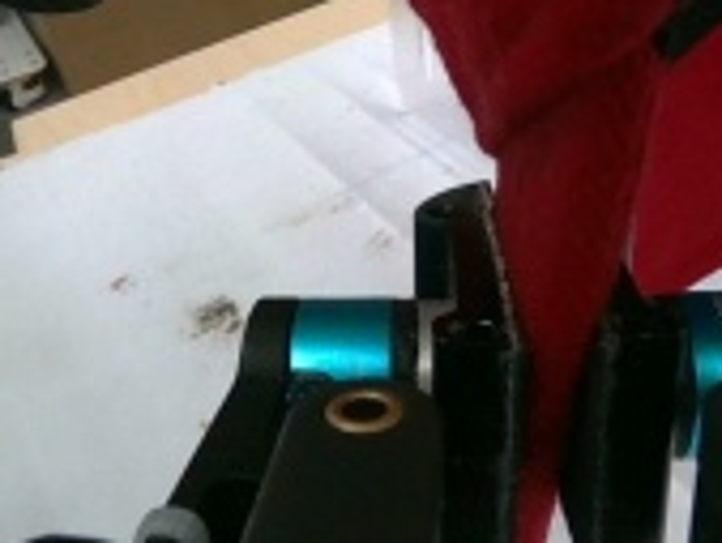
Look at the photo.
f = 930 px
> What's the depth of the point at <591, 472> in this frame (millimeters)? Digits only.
86
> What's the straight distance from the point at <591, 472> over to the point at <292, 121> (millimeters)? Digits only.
400
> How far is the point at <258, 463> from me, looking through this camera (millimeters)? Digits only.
78
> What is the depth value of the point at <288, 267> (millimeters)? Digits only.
383
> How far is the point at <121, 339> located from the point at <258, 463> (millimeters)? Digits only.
298
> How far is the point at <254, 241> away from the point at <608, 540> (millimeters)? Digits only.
320
